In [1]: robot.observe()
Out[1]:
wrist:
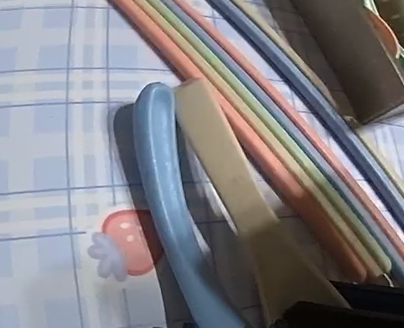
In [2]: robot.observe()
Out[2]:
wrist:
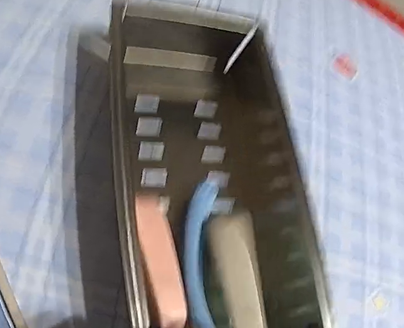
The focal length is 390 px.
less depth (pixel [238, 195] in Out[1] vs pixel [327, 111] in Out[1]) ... pixel [238, 195] in Out[1]
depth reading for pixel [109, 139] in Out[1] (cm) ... 14
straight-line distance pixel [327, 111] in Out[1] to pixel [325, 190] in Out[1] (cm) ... 4
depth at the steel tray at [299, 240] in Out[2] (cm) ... 18
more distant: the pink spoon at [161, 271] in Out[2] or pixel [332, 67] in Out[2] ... pixel [332, 67] in Out[2]
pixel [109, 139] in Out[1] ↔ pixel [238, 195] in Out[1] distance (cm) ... 5
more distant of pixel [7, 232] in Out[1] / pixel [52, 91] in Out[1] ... pixel [52, 91] in Out[1]
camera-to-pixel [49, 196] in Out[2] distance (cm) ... 18
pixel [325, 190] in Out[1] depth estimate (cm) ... 16
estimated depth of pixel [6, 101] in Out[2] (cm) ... 19
